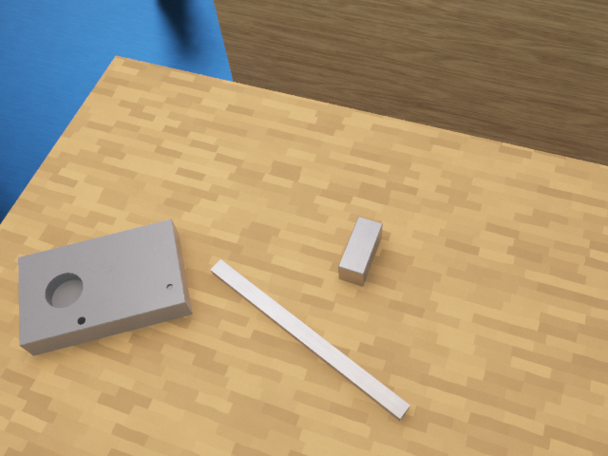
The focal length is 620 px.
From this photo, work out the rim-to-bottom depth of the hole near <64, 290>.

1.8 cm.

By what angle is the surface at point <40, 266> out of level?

0 degrees.

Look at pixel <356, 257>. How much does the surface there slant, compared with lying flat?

0 degrees.

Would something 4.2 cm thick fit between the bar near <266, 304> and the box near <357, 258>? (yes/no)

Yes.

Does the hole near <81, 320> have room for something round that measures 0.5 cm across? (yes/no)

Yes.

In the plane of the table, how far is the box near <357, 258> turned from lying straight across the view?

68 degrees.

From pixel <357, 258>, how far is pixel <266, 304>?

11.1 cm.

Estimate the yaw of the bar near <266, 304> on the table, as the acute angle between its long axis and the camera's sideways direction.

40 degrees.

